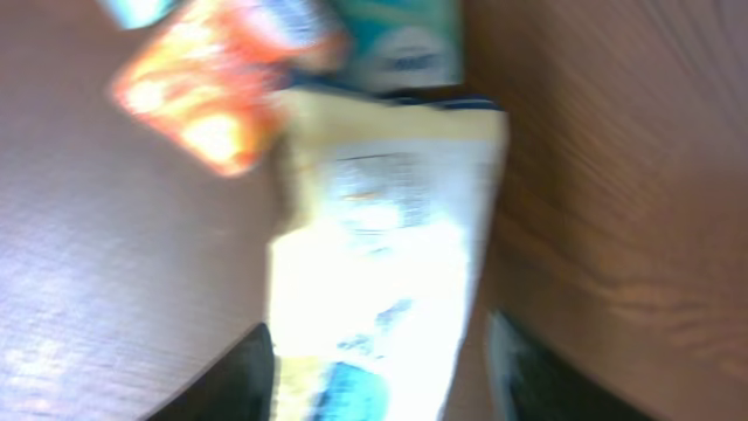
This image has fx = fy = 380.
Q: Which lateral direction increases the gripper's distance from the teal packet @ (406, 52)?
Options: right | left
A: left
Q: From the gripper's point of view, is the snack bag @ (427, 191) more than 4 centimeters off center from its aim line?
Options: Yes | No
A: No
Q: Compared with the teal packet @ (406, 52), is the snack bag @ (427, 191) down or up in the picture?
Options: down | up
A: down
